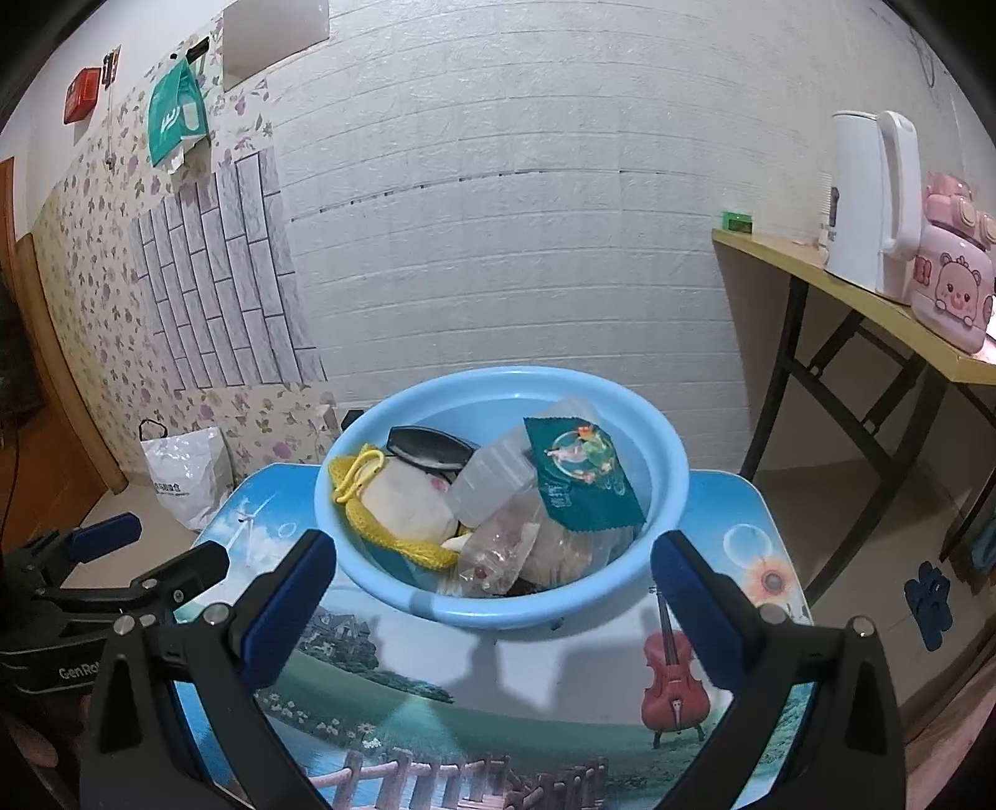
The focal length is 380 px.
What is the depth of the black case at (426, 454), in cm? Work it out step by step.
True size ≈ 2.8 cm
Edges: (420, 469), (437, 430)
Apparent size = sqrt((437 - 420)^2 + (469 - 430)^2) = 43 px
Depth = focal length * true size / apparent size = 380 * 2.8 / 43 = 24.7 cm
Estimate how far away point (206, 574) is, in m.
0.116
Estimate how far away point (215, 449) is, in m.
0.989
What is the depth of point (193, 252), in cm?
68.5
